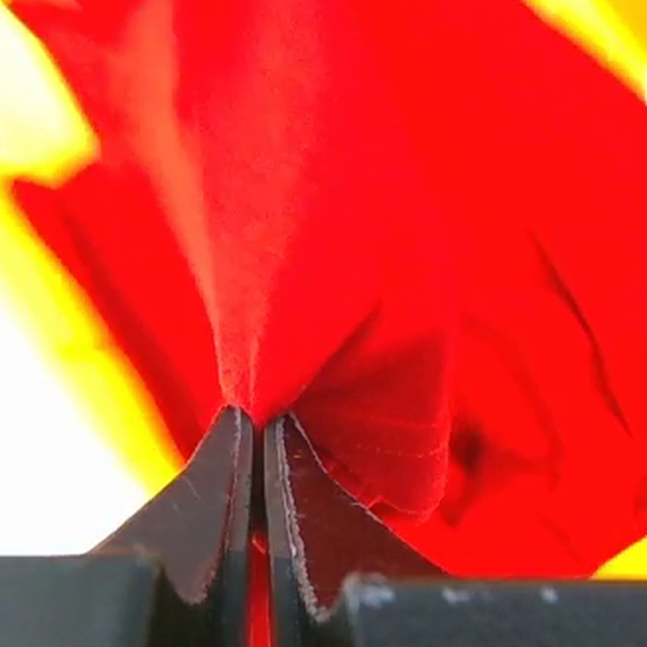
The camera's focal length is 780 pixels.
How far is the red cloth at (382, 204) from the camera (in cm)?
27.7
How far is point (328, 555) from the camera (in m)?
0.080
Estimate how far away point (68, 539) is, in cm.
33.3
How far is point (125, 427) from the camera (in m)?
0.281
